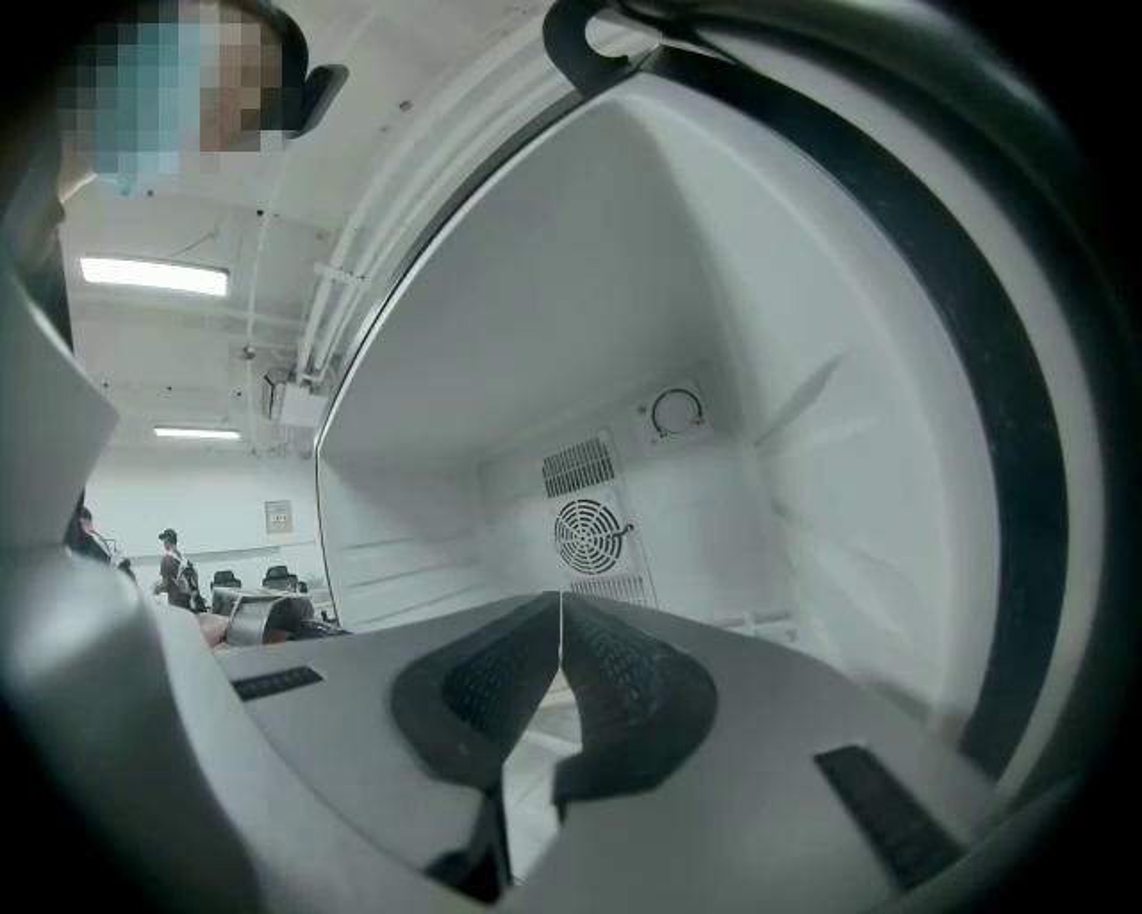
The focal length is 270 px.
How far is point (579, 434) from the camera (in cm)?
28.9
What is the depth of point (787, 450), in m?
0.092
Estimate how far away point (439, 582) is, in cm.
29.6
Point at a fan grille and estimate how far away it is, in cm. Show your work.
Position in the image: (586, 534)
Edge pixels: (560, 510), (616, 562)
Size in the image = √((616 - 560)² + (562 - 510)²) = 76 px
Actual size ≈ 8.1 cm
Depth = focal length × actual size / size in the image = 270 × 8.1 / 76 = 28.8 cm
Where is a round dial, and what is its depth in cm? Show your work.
Position in the image: (677, 413)
Edge pixels: (652, 418), (700, 402)
Size in the image = √((700 - 652)² + (418 - 402)²) = 51 px
Actual size ≈ 4.5 cm
Depth = focal length × actual size / size in the image = 270 × 4.5 / 51 = 23.8 cm
